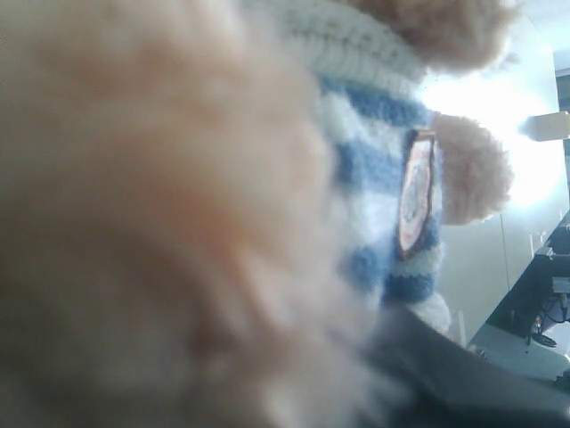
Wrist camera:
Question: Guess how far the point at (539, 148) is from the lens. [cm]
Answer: 117.1

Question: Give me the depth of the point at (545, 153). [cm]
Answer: 123.9

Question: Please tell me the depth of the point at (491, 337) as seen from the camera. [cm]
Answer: 106.9

